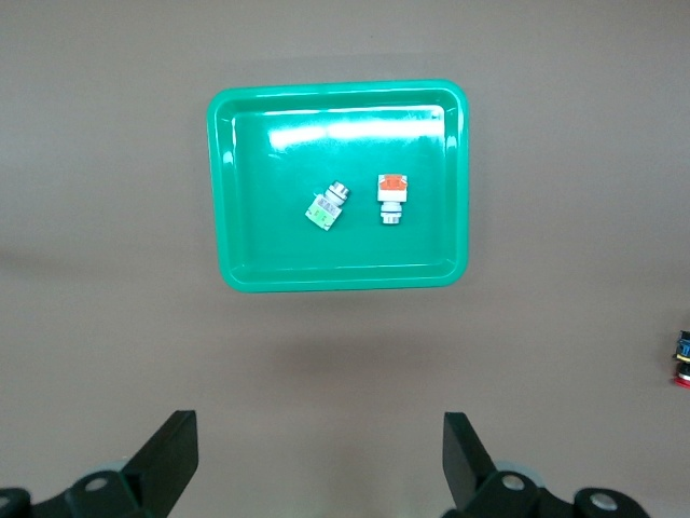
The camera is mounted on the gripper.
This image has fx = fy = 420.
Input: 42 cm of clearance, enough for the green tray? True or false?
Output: True
